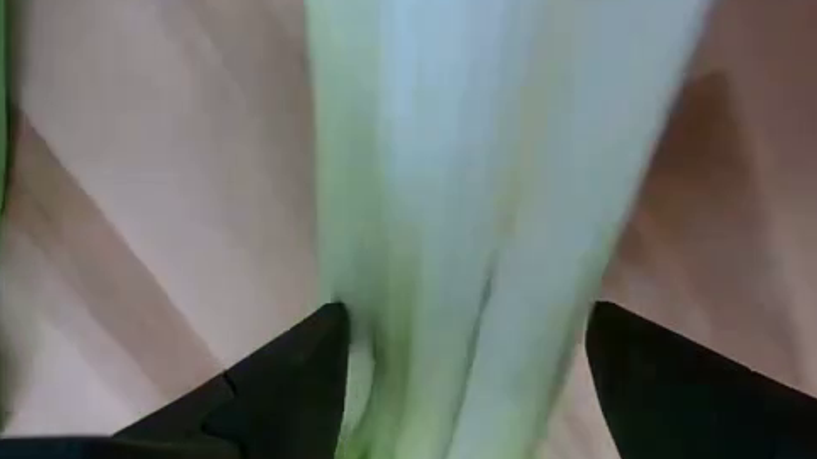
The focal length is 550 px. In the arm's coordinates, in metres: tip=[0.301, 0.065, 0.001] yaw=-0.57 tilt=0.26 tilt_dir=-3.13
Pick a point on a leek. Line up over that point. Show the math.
Leek: pixel (504, 33)
Spot straight below the gripper: (471, 314)
Offset right in the image: about 0.003 m
Offset up in the image: about 0.055 m
Image right, in the arm's axes = (cos(yaw), sin(yaw)) = (cos(-0.57), sin(-0.57)) = (0.842, -0.540)
Image up, in the arm's axes = (-sin(yaw), cos(yaw)) = (0.540, 0.842)
Move = offset right * image right + offset up * image up = 0.003 * (0.842, -0.540) + 0.055 * (0.540, 0.842) = (0.032, 0.045) m
New position = tip + move = (0.301, 0.065) + (0.032, 0.045) = (0.333, 0.110) m
Distance to move = sqrt(0.032^2 + 0.045^2) = 0.055 m
Lined up before moving (within 0.02 m)? 0.055 >= 0.02, so no
